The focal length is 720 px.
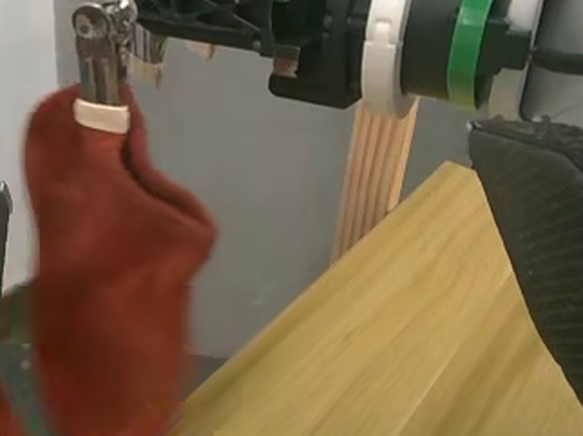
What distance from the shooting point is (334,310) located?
1.649 ft

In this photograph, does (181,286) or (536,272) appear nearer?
(536,272)

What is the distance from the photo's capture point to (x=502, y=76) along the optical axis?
21.8 cm

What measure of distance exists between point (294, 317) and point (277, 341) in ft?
0.09

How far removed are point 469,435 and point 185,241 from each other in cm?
25.5

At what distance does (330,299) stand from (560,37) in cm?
32.5

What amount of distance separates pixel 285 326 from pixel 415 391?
0.09 meters

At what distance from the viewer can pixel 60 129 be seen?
231 mm

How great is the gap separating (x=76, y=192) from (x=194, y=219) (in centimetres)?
4.1

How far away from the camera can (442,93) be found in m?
0.23

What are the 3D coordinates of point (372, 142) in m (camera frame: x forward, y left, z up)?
(0.534, -0.058, 0.056)

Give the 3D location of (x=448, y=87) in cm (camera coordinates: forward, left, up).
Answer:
(22.1, -4.7, 4.0)

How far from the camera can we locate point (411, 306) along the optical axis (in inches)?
20.54

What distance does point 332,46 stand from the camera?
0.23 meters

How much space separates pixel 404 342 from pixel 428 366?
2.2 cm

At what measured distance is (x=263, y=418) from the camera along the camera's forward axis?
0.41 meters

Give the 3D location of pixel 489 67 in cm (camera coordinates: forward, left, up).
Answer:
(21.6, -5.8, 4.4)

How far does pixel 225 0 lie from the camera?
0.706 feet

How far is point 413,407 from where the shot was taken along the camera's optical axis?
1.458 feet
